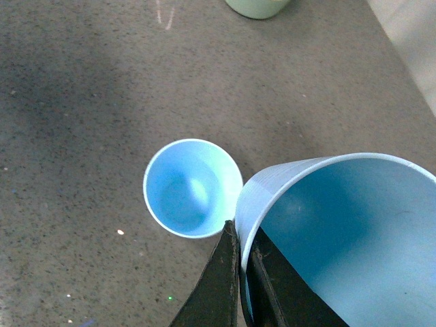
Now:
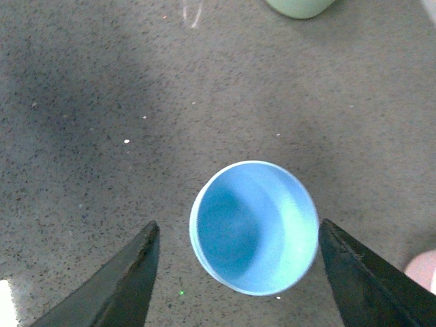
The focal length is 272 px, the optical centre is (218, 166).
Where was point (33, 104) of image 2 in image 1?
[12, 92]
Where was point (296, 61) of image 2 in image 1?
[253, 56]
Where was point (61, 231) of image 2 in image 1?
[37, 204]
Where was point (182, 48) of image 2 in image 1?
[149, 44]
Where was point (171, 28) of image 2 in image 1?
[139, 27]
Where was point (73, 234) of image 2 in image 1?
[49, 206]
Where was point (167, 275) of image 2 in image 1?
[134, 240]
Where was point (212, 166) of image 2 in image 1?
hidden
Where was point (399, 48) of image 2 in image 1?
[349, 45]
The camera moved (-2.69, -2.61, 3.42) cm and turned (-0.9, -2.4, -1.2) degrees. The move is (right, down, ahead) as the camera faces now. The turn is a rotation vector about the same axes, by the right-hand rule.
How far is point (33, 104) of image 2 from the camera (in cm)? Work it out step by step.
Same point in image 1: (12, 92)
Lens distortion: small
Without the rotation = (12, 92) rotated by (0.9, 2.4, 1.2) degrees = (30, 86)
Parallax in y = 86 - 104 = -18 px
Pixels from centre = 86 - 166 = -80 px
Depth = (focal length · move down - pixels from centre · move ahead) / parallax = (272 · (-2.61) - (-80) · 3.42) / (-18) = (-709.92 - (-273.6)) / (-18) = -436.32 / (-18) = 24.2 cm
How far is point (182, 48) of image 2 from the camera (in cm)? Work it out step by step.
Same point in image 1: (149, 44)
Lens distortion: small
Without the rotation = (149, 44) rotated by (0.9, 2.4, 1.2) degrees = (163, 39)
Parallax in x = 163 - 182 = -19 px
Pixels from centre = 163 - 218 = -55 px
Depth = (focal length · move right - pixels from centre · move ahead) / parallax = (272 · (-2.69) - (-55) · 3.42) / (-19) = (-731.68 - (-188.1)) / (-19) = -543.58 / (-19) = 28.6 cm
